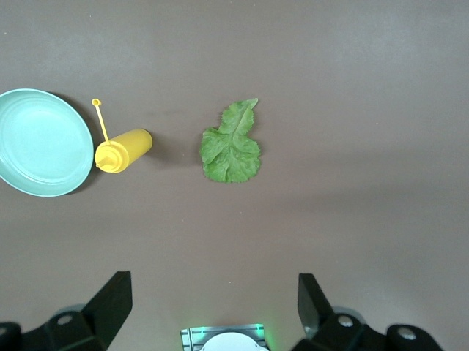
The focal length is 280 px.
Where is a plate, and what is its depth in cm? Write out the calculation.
Location: (46, 142)
Edge pixels: (46, 92), (46, 196)
Size in pixels = 196 − 92 = 104 px
Physical size ≈ 19.5 cm
Depth = focal length × physical size / size in pixels = 280 × 19.5 / 104 = 52.5 cm
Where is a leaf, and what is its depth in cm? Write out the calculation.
Location: (230, 155)
Edge pixels: (228, 107), (231, 182)
Size in pixels = √((231 − 228)² + (182 − 107)²) = 75 px
Physical size ≈ 14.2 cm
Depth = focal length × physical size / size in pixels = 280 × 14.2 / 75 = 53.0 cm
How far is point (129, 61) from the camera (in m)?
0.497
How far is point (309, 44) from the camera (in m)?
0.493
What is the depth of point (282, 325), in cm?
66.8
